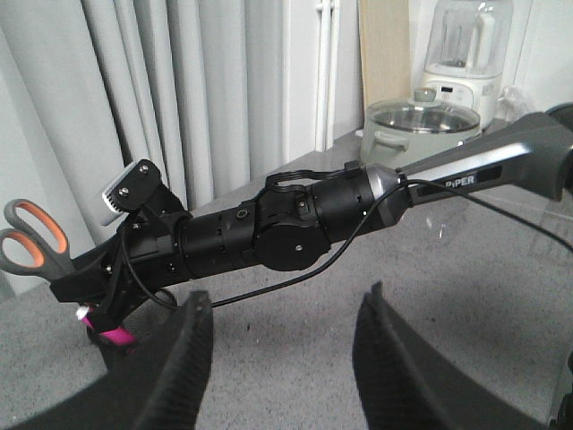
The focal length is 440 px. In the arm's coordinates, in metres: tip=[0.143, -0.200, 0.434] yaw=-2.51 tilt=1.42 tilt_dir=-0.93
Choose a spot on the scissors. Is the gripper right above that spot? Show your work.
Scissors: pixel (52, 264)
Spot straight below the gripper: below the image
Gap right in the image ≈ -0.212 m
Gap up in the image ≈ 0.239 m
Image right, in the arm's axes = (cos(yaw), sin(yaw)) = (cos(-2.51), sin(-2.51)) = (-0.807, -0.590)
Image up, in the arm's axes = (-sin(yaw), cos(yaw)) = (0.590, -0.807)
Move = gap right * image right + gap up * image up = -0.212 * (-0.807, -0.590) + 0.239 * (0.590, -0.807) = (0.312, -0.068) m
Goal = tip + move = (0.143, -0.200) + (0.312, -0.068) = (0.455, -0.268) m
Length of the move = sqrt(0.312^2 + (-0.068)^2) = 0.319 m
Lined up (within 0.02 m)? 0.319 >= 0.02, so no
